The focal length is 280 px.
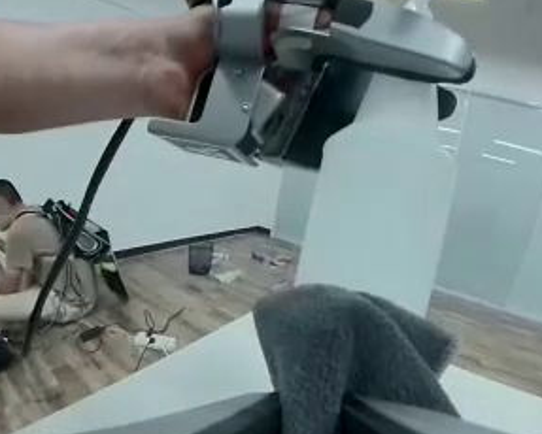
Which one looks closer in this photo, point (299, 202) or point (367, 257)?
point (367, 257)

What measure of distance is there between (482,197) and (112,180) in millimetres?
3746

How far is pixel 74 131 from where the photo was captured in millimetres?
2028

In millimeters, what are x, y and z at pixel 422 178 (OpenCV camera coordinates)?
(75, -21, 131)

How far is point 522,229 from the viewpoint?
2451 millimetres

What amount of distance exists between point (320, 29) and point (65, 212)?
184.4cm

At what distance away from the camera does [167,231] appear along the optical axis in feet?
9.802

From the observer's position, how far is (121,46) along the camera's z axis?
0.160 meters

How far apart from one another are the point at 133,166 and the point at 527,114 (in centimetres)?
408.1

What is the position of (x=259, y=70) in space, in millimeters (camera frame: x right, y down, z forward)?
(-8, -81, 153)

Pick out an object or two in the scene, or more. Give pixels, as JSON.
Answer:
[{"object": "bunched grey cloth", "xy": [320, 408]}]

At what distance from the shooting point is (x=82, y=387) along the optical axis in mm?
1089

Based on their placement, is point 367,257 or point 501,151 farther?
point 501,151

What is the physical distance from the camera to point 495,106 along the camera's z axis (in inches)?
99.56

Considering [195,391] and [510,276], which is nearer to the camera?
[195,391]

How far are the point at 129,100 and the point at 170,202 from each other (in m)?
2.930

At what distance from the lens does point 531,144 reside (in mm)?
2344

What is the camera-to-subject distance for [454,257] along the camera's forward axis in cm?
288.8
